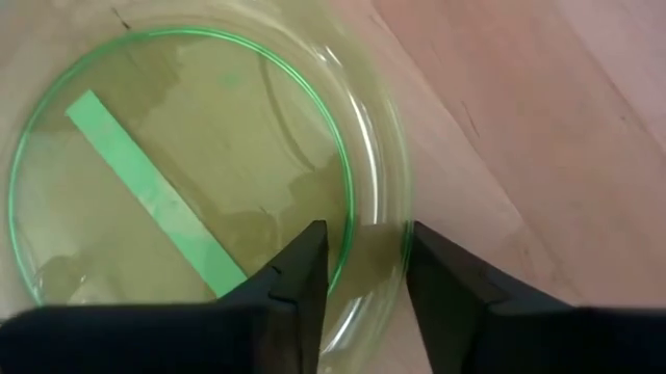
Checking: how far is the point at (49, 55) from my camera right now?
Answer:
11.0 centimetres
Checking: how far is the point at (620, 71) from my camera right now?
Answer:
10.0 centimetres
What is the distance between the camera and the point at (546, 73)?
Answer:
10.2 centimetres
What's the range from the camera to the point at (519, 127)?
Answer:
10.2 centimetres
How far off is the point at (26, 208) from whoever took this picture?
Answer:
11.1 centimetres
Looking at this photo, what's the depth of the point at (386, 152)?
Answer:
10.3 centimetres
